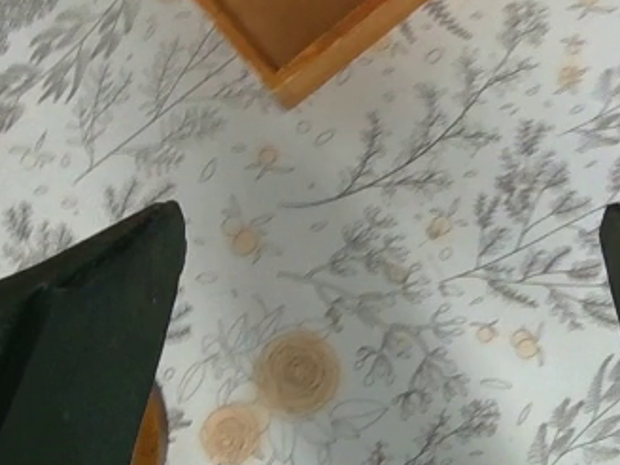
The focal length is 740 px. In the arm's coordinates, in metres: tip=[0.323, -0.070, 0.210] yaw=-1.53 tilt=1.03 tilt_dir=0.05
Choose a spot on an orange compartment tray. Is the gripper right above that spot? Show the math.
Orange compartment tray: at (314, 72)
Where the gripper would land: (402, 235)
Offset right in the image ≈ -0.039 m
Offset up in the image ≈ 0.073 m
Image right, in the arm's axes = (cos(yaw), sin(yaw)) = (cos(-1.53), sin(-1.53)) = (0.041, -0.999)
Image up, in the arm's axes = (-sin(yaw), cos(yaw)) = (0.999, 0.041)
Move = offset right × image right + offset up × image up = -0.039 × (0.041, -0.999) + 0.073 × (0.999, 0.041) = (0.071, 0.042) m
Target = tip + move = (0.323, -0.070) + (0.071, 0.042) = (0.394, -0.028) m
Distance to move = √(0.071² + 0.042²) = 0.082 m
Lined up (within 0.02 m)? 0.082 ≥ 0.02, so no
